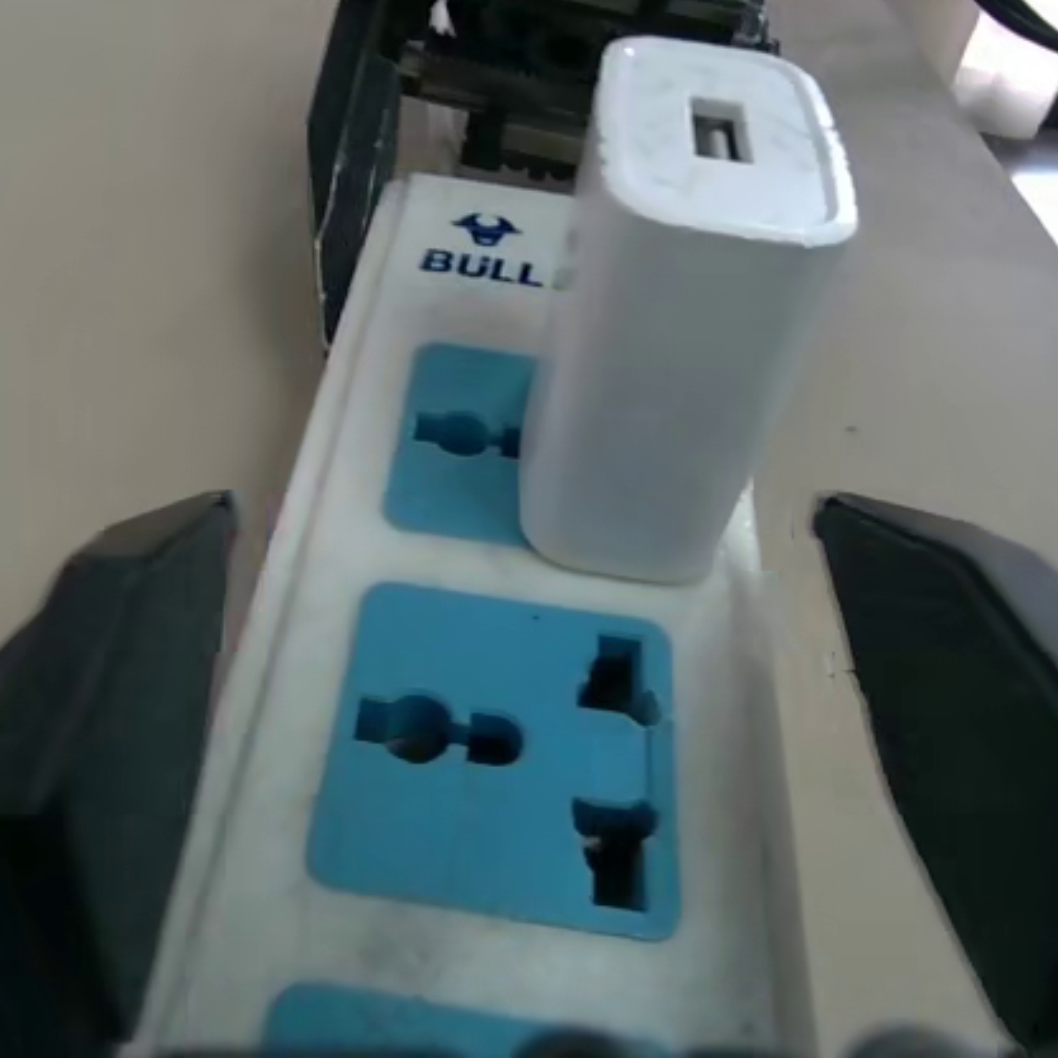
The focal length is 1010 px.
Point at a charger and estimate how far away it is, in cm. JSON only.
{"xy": [683, 323], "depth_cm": 8.5}
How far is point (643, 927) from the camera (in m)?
0.082
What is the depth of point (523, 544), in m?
0.108
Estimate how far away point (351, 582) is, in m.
0.102
